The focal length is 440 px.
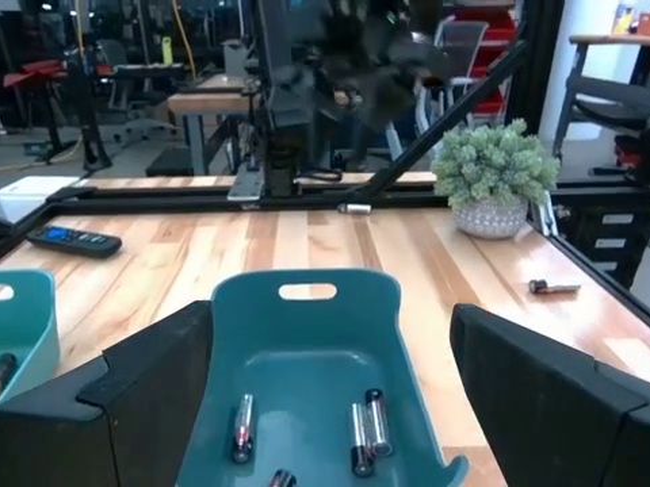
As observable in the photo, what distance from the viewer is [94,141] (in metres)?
3.532

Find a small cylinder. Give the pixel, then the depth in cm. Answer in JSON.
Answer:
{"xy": [547, 288], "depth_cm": 48.0}

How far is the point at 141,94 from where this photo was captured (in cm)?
443.2

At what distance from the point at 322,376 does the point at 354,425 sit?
0.204ft

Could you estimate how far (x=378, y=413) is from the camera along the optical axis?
0.311 m

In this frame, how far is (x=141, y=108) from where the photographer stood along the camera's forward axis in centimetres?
455.9

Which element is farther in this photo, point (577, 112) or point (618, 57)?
point (618, 57)

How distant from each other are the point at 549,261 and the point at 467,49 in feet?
9.178

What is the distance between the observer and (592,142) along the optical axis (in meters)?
3.767

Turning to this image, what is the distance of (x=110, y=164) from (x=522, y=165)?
3.760m

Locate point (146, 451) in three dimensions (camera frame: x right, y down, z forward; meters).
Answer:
(-0.028, 0.033, 0.067)

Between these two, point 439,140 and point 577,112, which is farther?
point 577,112

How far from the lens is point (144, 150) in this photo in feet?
13.097

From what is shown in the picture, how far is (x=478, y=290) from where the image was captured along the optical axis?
487 millimetres

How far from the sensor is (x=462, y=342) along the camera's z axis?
0.336 feet

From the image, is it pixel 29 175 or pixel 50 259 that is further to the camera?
pixel 29 175

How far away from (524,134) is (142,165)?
3482 mm

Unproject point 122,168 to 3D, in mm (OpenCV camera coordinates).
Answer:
(-1688, -626, 3544)
